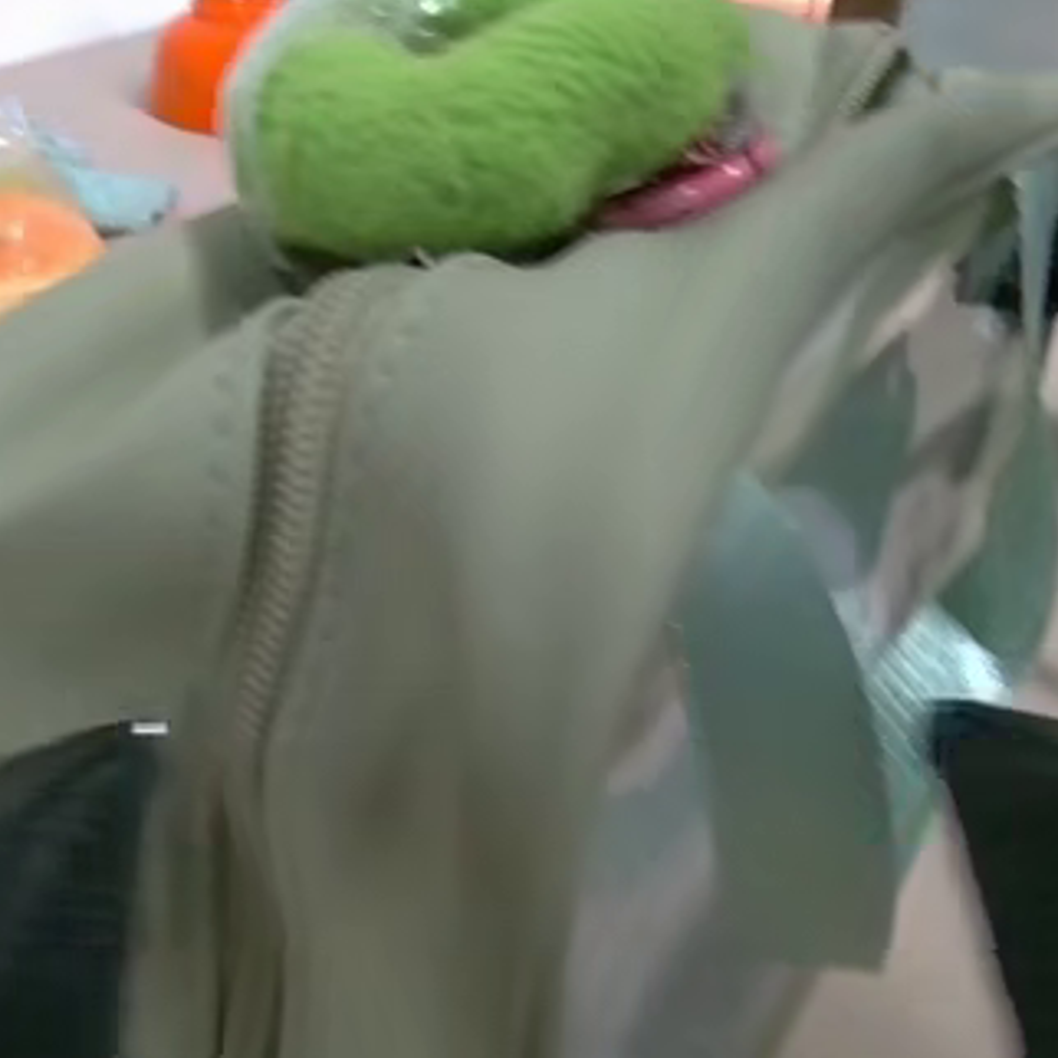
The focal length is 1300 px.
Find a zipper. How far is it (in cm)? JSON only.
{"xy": [307, 392], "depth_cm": 10.9}
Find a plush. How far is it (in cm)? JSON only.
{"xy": [481, 80], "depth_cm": 12.9}
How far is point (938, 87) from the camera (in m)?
0.17
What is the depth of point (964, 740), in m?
0.10
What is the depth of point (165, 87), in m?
0.63
